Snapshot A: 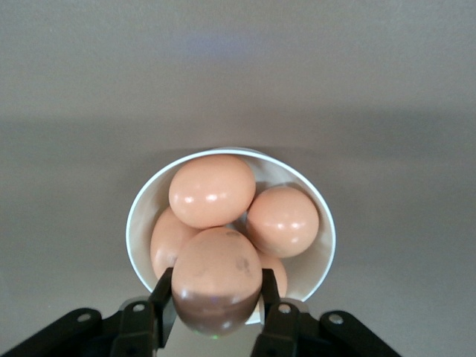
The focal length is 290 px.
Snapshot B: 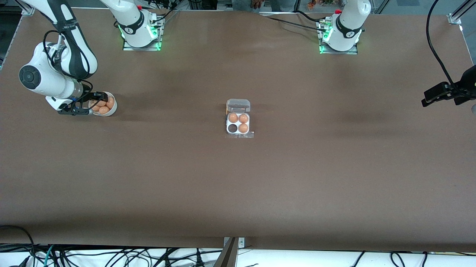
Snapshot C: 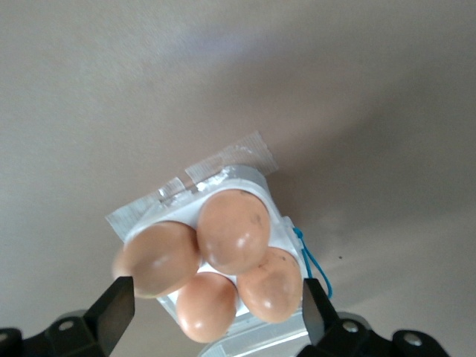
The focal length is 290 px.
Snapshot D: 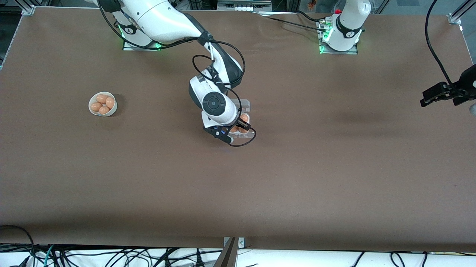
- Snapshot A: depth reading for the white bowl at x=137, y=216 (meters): 0.16
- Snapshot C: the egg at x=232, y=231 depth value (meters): 0.16
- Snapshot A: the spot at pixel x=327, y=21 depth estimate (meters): 0.16
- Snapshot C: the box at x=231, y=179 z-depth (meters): 0.18
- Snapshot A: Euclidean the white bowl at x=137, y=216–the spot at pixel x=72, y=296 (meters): 0.14
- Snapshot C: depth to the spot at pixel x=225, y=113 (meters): 0.19
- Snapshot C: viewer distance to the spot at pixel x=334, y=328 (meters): 0.10
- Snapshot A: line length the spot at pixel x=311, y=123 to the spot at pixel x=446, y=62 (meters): 0.08
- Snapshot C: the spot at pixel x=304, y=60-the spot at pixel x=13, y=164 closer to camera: spot at pixel x=304, y=60
